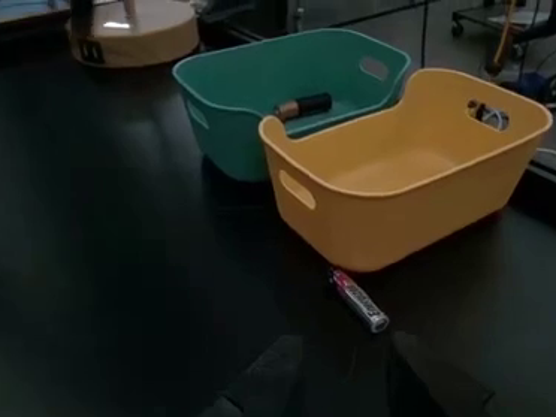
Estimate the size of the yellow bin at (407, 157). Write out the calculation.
Actual size ~ 16.1 cm
Edges: (278, 208), (551, 122)
Apparent size = sqrt((551 - 278)**2 + (208 - 122)**2) = 286 px
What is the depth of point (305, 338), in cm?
23.7
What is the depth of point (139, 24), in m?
0.502
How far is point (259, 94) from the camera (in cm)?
39.8
